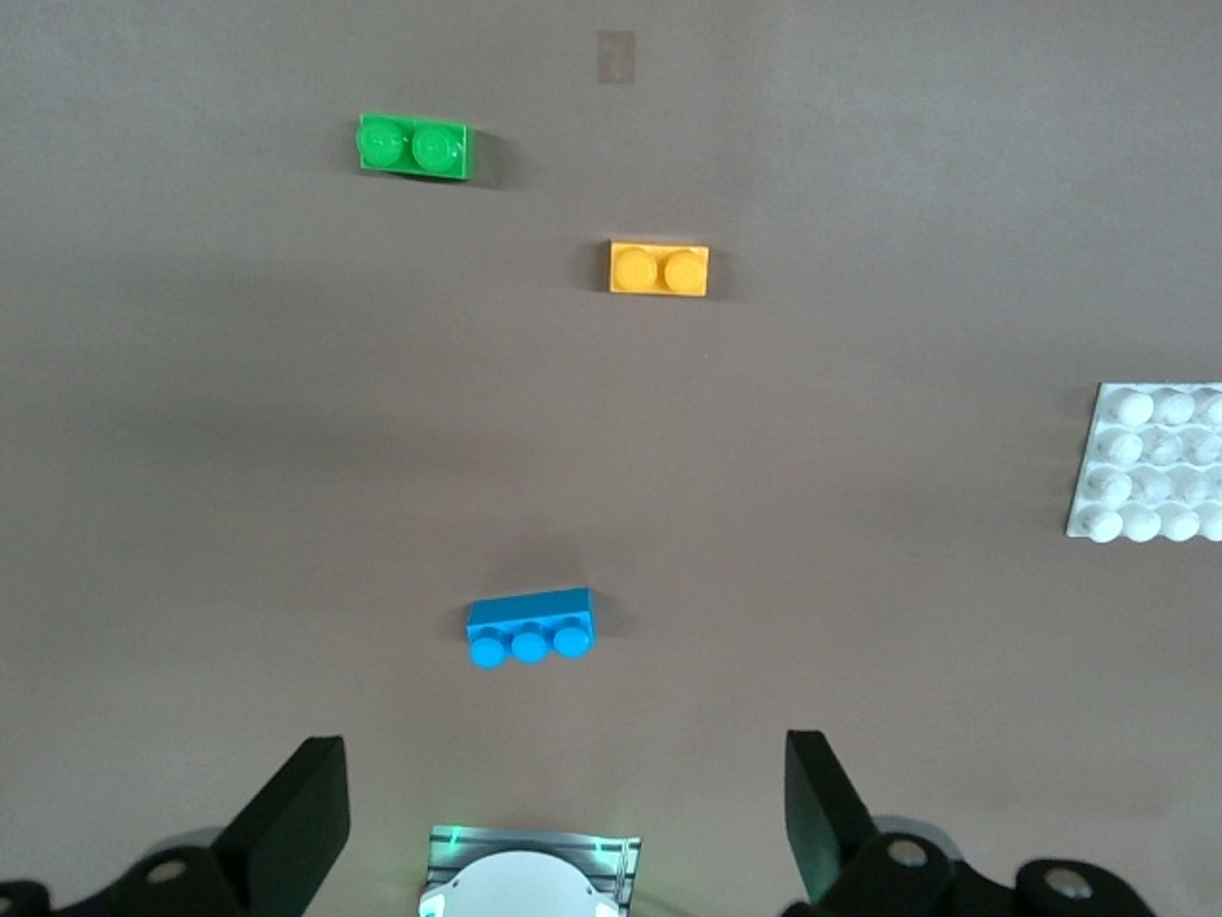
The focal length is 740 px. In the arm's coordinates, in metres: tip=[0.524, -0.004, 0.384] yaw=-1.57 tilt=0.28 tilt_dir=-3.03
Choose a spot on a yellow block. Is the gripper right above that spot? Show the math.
Yellow block: pixel (659, 268)
Going straight down, the gripper lands at: (583, 355)
Offset right in the image ~ 0.051 m
Offset up in the image ~ 0.063 m
Image right, in the arm's axes = (cos(yaw), sin(yaw)) = (cos(-1.57), sin(-1.57)) = (0.001, -1.000)
Image up, in the arm's axes = (-sin(yaw), cos(yaw)) = (1.000, 0.001)
Move = offset right * image right + offset up * image up = 0.051 * (0.001, -1.000) + 0.063 * (1.000, 0.001) = (0.063, -0.051) m
New position = tip + move = (0.524, -0.004) + (0.063, -0.051) = (0.587, -0.055) m
Distance to move = sqrt(0.063**2 + (-0.051)**2) = 0.081 m
Lined up (within 0.02 m)? 0.081 >= 0.02, so no
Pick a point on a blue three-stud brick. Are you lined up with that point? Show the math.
Blue three-stud brick: pixel (531, 629)
Going straight down, the gripper lands at: (583, 355)
Offset right in the image ~ -0.046 m
Offset up in the image ~ -0.202 m
Image right, in the arm's axes = (cos(yaw), sin(yaw)) = (cos(-1.57), sin(-1.57)) = (0.001, -1.000)
Image up, in the arm's axes = (-sin(yaw), cos(yaw)) = (1.000, 0.001)
Move = offset right * image right + offset up * image up = -0.046 * (0.001, -1.000) + (-0.202) * (1.000, 0.001) = (-0.202, 0.046) m
New position = tip + move = (0.524, -0.004) + (-0.202, 0.046) = (0.322, 0.042) m
Distance to move = sqrt((-0.202)**2 + 0.046**2) = 0.207 m
Lined up (within 0.02 m)? 0.207 >= 0.02, so no
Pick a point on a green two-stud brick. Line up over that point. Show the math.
Green two-stud brick: pixel (411, 144)
Going straight down, the gripper lands at: (583, 355)
Offset right in the image ~ -0.097 m
Offset up in the image ~ 0.140 m
Image right, in the arm's axes = (cos(yaw), sin(yaw)) = (cos(-1.57), sin(-1.57)) = (0.001, -1.000)
Image up, in the arm's axes = (-sin(yaw), cos(yaw)) = (1.000, 0.001)
Move = offset right * image right + offset up * image up = -0.097 * (0.001, -1.000) + 0.140 * (1.000, 0.001) = (0.140, 0.097) m
New position = tip + move = (0.524, -0.004) + (0.140, 0.097) = (0.664, 0.093) m
Distance to move = sqrt(0.140**2 + 0.097**2) = 0.170 m
Already lined up (within 0.02 m)? 0.170 >= 0.02, so no
